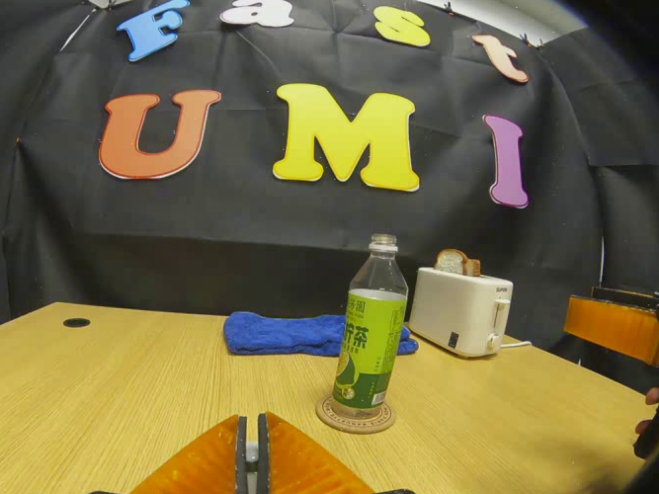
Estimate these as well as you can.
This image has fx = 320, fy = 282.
Please give distance of the spot at pixel (3, 339) from the coaster at pixel (356, 416).
a. 0.258 m b. 0.545 m c. 0.178 m d. 0.375 m
b. 0.545 m
Estimate the distance between the camera and the coaster at pixel (356, 416).
a. 0.447 m b. 0.288 m
b. 0.288 m
Does the spot at pixel (3, 339) fall at a range of less than 0.12 m from the camera?
a. Yes b. No
b. No
How far away from the viewer does the spot at pixel (51, 162) sit?
a. 0.577 m b. 0.291 m
a. 0.577 m
Can you tell me whether the spot at pixel (441, 178) or the spot at pixel (354, 344) is closer to the camera?
a. the spot at pixel (441, 178) b. the spot at pixel (354, 344)
b. the spot at pixel (354, 344)
